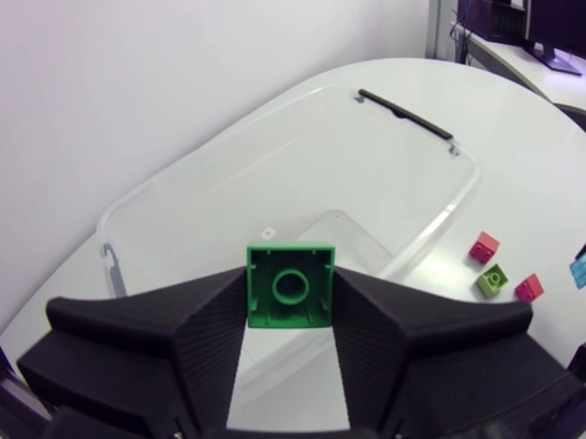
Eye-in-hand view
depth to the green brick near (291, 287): 99 mm.
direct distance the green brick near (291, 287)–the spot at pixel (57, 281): 529 mm.
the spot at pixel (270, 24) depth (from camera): 489 mm.
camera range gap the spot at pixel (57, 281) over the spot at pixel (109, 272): 200 mm.
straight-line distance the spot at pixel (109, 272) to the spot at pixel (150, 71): 369 mm.
